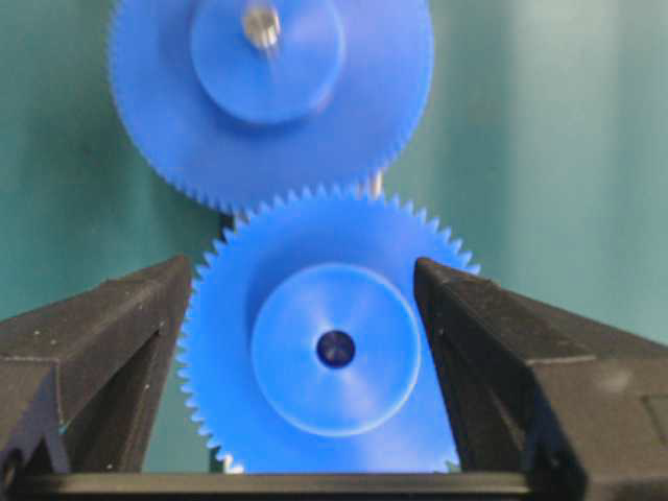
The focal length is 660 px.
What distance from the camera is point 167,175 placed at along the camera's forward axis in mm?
212

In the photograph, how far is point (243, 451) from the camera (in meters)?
0.193

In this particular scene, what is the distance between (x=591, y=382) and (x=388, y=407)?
11.3 centimetres

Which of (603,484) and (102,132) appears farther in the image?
(102,132)

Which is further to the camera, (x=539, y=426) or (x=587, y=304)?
(x=587, y=304)

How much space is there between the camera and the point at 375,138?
20.5 cm

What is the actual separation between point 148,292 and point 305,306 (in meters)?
0.075

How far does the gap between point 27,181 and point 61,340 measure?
0.632 feet

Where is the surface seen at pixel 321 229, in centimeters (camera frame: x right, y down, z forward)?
(0.0, -0.5, 20.3)

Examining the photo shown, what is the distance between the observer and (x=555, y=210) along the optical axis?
0.257 meters

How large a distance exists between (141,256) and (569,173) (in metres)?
0.170

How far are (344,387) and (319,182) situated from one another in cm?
6.3

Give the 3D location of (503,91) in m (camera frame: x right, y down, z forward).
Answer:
(0.071, -0.061, 0.260)

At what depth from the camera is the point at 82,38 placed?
0.884 ft

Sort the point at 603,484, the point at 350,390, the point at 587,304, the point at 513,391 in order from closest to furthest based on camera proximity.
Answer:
the point at 603,484 → the point at 513,391 → the point at 350,390 → the point at 587,304

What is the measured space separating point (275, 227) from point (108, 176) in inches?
3.76

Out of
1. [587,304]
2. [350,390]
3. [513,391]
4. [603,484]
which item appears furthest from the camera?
[587,304]

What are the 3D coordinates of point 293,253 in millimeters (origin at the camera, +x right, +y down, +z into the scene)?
(-9, 2, 203)

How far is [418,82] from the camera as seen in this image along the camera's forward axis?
20.5 cm

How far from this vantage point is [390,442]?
0.194m

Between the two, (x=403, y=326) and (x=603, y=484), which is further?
(x=403, y=326)

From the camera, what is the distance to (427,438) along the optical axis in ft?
0.637

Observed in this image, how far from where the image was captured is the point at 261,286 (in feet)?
0.664
